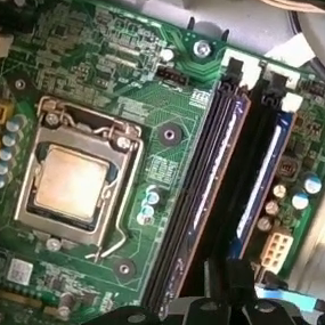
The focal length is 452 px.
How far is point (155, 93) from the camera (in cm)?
21.4
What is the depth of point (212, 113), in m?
0.210
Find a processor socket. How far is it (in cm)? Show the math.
Position in the image: (74, 185)
Edge pixels: (56, 235), (96, 112)
Size in pixels = sqrt((96 - 56)**2 + (235 - 112)**2) = 129 px
Actual size ~ 6.5 cm
Distance from the camera = focal length * actual size / size in pixels = 452 * 6.5 / 129 = 22.8 cm
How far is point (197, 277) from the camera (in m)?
0.217
